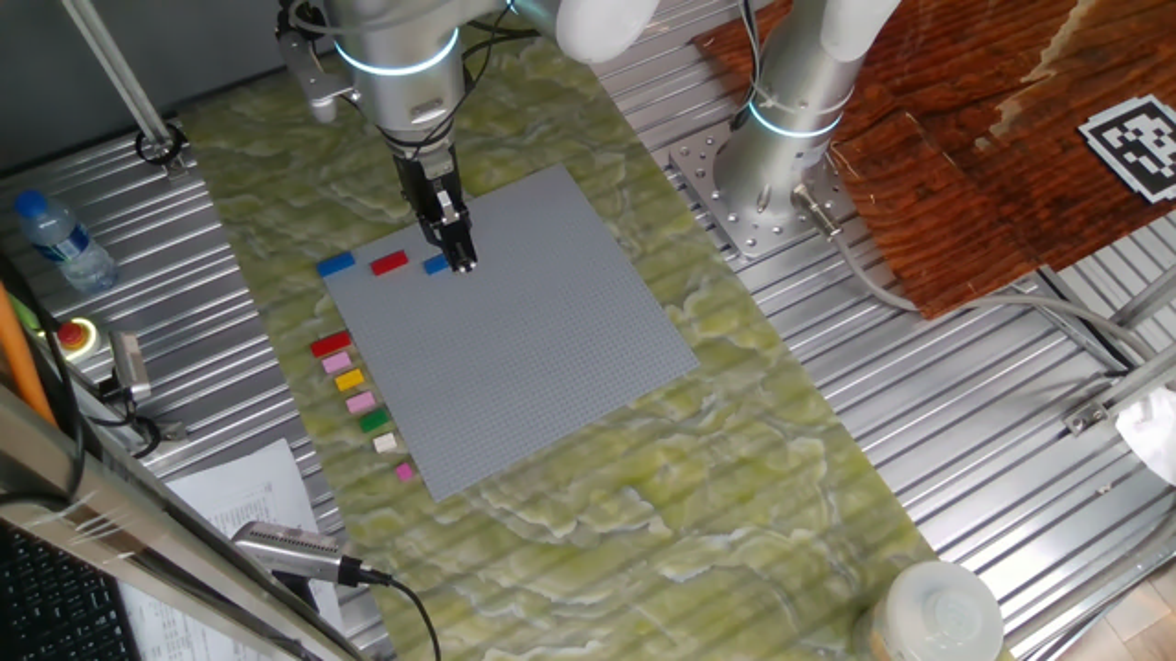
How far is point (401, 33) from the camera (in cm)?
64.7
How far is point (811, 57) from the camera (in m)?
0.972
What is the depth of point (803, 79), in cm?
100.1
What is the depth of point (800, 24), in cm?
95.2
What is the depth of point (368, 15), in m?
0.629
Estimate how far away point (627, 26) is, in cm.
64.9
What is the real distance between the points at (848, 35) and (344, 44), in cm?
55.1
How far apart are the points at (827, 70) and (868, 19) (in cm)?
7.8
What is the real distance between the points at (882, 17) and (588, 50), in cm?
45.9
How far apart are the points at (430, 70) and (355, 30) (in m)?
0.072
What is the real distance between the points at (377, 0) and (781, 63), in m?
0.551
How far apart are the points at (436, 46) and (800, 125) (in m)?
0.550
